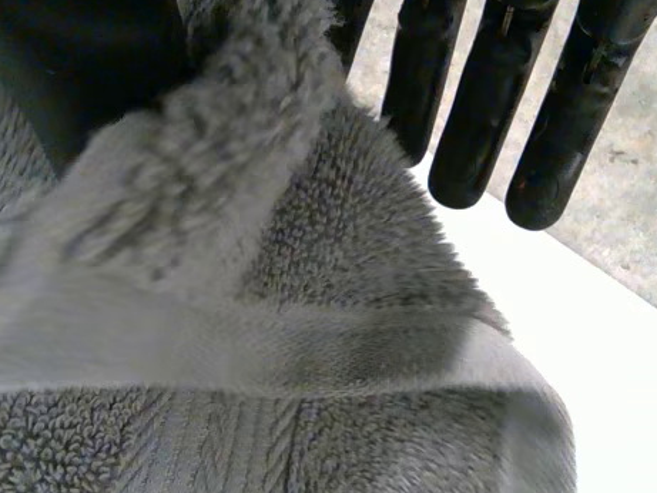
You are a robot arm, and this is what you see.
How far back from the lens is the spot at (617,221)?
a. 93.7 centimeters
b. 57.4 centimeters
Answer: b.
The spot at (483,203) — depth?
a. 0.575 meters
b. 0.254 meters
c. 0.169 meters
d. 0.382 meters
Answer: a.
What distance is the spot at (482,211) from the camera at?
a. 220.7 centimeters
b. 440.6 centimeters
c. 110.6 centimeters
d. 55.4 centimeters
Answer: d.
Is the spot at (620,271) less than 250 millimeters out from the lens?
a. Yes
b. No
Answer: b.
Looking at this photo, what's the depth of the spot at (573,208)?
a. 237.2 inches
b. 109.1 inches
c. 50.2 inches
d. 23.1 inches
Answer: d.
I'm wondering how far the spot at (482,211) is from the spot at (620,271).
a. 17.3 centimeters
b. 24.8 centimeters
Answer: a.
